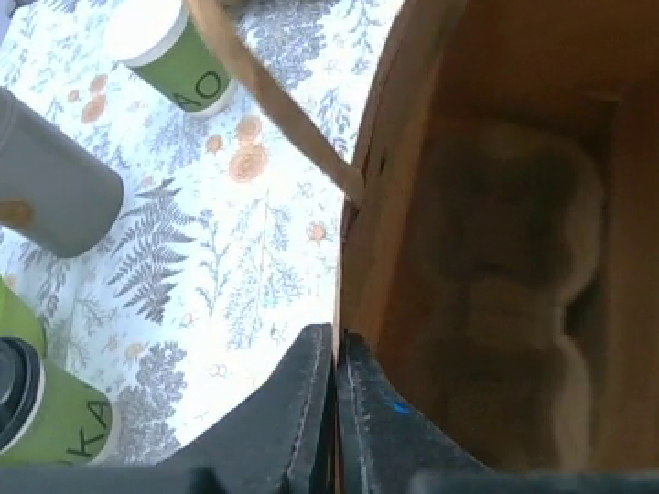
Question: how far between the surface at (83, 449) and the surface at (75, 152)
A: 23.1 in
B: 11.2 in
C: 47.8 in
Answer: B: 11.2 in

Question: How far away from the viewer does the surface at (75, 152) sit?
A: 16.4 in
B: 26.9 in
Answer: B: 26.9 in

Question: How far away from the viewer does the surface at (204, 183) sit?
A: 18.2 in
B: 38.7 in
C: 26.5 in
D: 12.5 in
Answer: C: 26.5 in

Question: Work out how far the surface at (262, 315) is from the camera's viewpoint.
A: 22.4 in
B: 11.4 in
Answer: A: 22.4 in

